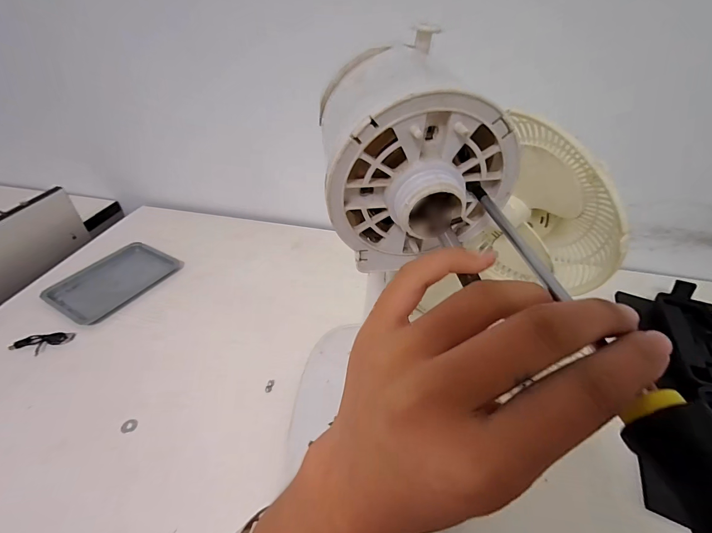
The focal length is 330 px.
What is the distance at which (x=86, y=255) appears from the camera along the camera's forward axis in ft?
1.941

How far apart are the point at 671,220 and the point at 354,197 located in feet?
2.258

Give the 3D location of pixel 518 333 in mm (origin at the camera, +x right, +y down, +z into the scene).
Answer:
(47, 20, 98)

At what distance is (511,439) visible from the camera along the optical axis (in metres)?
0.086

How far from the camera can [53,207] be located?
0.609 m

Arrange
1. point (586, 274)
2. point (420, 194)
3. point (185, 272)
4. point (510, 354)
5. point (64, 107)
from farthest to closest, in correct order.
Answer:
point (64, 107)
point (185, 272)
point (586, 274)
point (420, 194)
point (510, 354)

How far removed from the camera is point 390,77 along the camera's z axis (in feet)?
0.560

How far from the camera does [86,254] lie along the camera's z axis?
1.943ft

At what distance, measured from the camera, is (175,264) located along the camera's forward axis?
0.584 meters

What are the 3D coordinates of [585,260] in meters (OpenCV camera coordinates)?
(0.247, -0.006, 0.360)

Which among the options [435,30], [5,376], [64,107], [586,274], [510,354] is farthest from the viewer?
[64,107]

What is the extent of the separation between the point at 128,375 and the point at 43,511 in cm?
15.1

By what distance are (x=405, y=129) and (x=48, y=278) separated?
657mm

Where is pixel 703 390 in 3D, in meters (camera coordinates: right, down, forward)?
(0.407, 0.145, 0.392)

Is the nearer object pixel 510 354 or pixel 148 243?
pixel 510 354

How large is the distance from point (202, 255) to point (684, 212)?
85.0 cm

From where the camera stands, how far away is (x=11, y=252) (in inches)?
21.94

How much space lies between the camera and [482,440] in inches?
3.37

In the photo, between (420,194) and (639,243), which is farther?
(639,243)

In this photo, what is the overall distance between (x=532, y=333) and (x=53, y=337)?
594mm

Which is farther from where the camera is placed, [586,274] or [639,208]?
[639,208]

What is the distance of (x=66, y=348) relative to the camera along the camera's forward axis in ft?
1.494
